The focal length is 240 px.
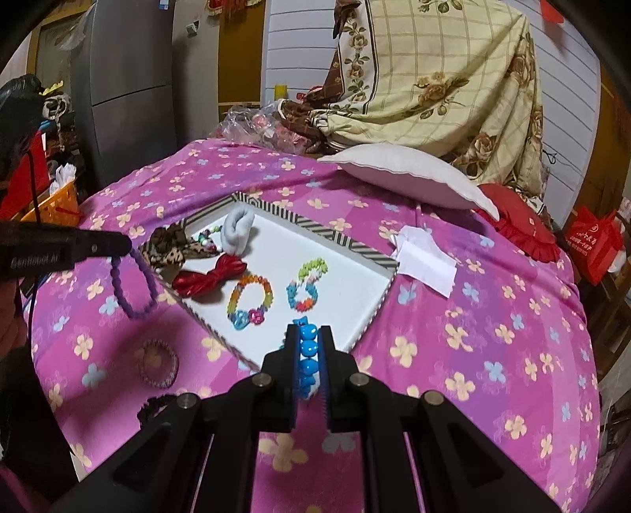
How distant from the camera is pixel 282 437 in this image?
0.186m

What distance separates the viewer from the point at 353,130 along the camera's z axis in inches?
29.85

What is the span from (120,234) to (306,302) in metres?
0.219

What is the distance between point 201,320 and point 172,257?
104 mm

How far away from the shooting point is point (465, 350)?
10.20 inches

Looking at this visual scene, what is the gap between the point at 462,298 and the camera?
1.074 feet

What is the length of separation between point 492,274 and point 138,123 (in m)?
1.638

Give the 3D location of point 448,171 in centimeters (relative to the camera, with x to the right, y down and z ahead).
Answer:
(32.5, -22.3, 44.1)

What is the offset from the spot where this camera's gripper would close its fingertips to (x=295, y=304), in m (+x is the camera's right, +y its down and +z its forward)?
(-0.013, 0.006, 0.169)

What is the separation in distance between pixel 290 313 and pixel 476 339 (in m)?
0.267

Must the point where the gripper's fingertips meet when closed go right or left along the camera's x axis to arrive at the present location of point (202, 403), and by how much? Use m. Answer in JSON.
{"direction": "left", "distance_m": 0.035}

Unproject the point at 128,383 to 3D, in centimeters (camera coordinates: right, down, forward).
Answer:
(-20.1, 12.9, 19.8)

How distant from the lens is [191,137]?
1471 millimetres

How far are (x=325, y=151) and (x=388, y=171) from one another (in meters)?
0.492

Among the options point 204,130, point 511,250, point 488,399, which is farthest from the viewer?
point 204,130

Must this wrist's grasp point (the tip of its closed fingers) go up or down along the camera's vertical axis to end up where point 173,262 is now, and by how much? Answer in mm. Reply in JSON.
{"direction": "up", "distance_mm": 46}

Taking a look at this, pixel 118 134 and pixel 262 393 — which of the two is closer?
pixel 262 393

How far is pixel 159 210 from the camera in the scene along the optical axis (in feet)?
1.426

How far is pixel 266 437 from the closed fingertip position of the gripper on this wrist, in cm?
13.7

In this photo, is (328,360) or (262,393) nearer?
(262,393)

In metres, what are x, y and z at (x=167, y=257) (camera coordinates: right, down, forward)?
(-0.181, -0.016, 0.281)

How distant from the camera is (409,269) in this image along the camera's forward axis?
344mm

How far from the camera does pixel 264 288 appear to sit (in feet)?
1.028

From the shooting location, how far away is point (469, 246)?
41.3 cm

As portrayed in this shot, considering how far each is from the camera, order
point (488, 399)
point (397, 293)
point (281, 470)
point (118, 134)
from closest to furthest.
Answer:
point (281, 470) < point (488, 399) < point (397, 293) < point (118, 134)

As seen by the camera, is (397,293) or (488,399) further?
(397,293)

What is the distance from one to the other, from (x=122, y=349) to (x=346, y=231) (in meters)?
0.406
